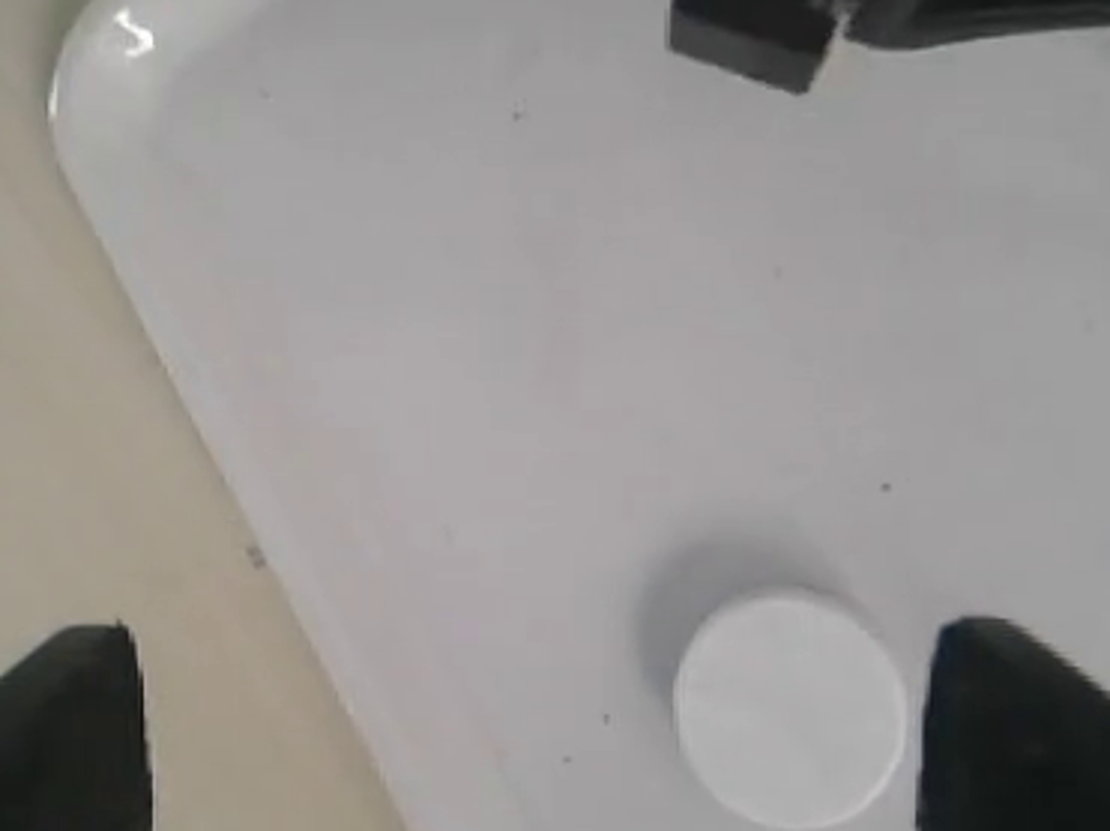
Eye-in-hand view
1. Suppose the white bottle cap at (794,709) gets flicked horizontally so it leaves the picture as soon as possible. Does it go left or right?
right
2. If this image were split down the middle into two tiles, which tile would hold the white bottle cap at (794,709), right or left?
right
